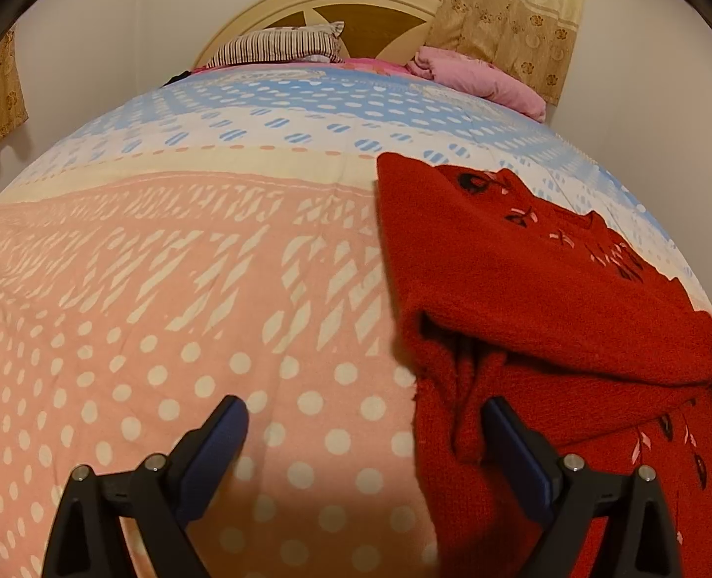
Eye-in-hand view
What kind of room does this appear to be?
A bedroom

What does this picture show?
A gripper reaches over a bed with a pink, white and blue patterned cover, where a partly folded red garment lies on the right, with pillows and a headboard in the background.

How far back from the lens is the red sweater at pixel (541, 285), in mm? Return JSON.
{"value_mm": 136}

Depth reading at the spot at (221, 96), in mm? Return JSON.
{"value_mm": 484}

